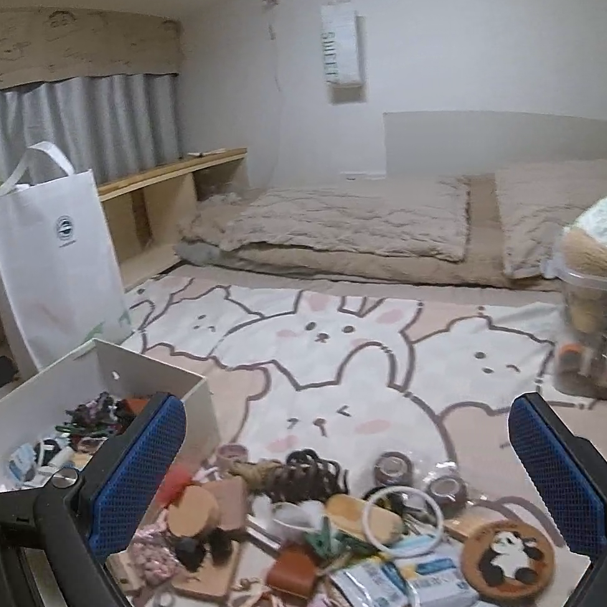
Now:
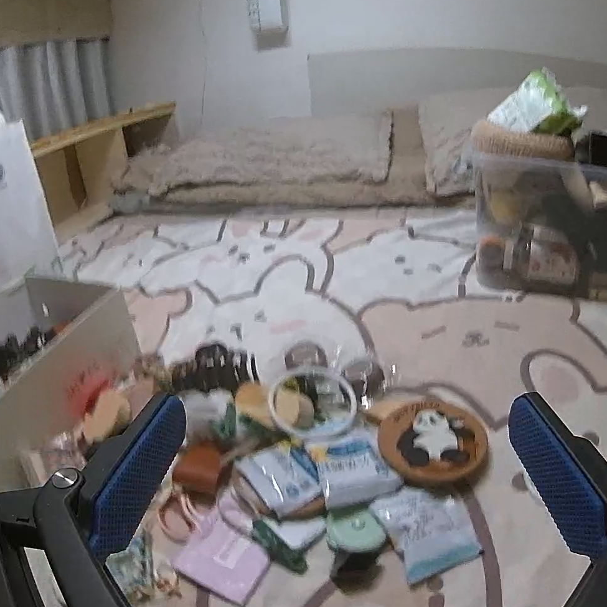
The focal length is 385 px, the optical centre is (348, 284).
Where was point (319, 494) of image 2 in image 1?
[407, 605]
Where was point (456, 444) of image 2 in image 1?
[527, 563]
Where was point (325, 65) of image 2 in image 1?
[402, 124]
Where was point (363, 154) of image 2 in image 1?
[442, 229]
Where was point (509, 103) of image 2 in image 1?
[601, 210]
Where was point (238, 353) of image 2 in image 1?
[330, 464]
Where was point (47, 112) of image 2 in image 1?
[113, 146]
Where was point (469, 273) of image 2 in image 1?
[545, 375]
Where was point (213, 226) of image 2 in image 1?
[288, 294]
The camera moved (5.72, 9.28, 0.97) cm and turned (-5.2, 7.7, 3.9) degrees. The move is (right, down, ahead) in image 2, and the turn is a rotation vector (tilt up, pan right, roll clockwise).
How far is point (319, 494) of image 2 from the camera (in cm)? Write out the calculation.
Match in image 1: (407, 605)
Lens distortion: too large to triangulate
Depth ≈ 27.3 cm
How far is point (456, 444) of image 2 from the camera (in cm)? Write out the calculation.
Match in image 1: (527, 563)
Lens distortion: too large to triangulate
Depth ≈ 29.8 cm
